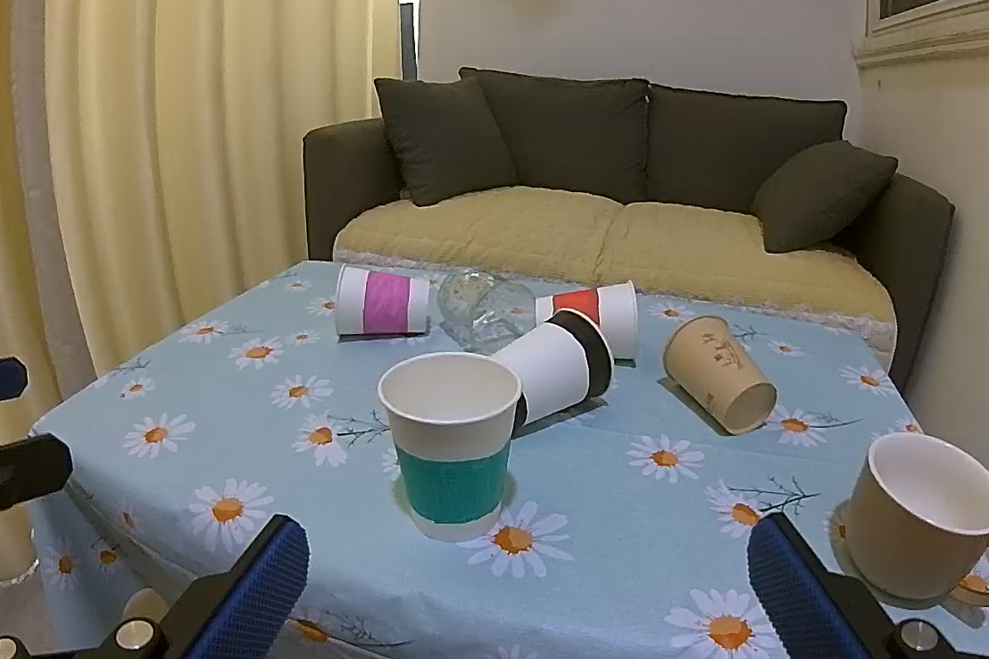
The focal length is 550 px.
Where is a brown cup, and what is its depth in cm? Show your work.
Pixel: (706, 360)
Endpoints: (695, 399), (745, 350)
Size in the image = √((745 - 695)² + (399 - 350)²) = 70 px
True size ≈ 5.5 cm
Distance from the camera = focal length · true size / size in the image = 550 · 5.5 / 70 = 43.2 cm
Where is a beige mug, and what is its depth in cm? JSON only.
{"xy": [924, 545], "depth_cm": 21.9}
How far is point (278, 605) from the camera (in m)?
0.090
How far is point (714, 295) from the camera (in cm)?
91.8
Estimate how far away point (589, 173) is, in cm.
138.1
